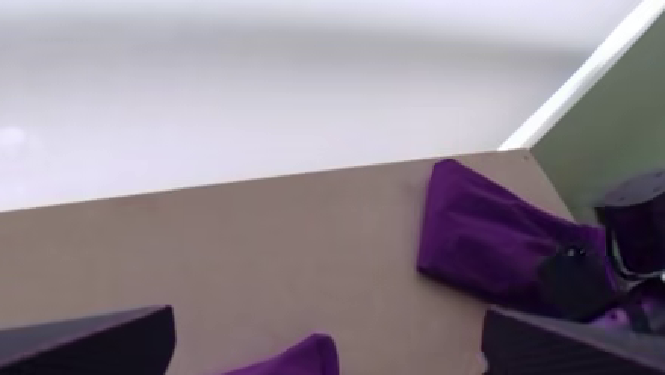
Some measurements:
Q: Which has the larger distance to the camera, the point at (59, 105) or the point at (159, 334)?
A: point at (59, 105)
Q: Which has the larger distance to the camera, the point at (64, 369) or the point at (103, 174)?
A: point at (103, 174)
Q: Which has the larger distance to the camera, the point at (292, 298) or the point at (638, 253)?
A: point at (292, 298)
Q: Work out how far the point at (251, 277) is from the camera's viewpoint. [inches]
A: 18.1
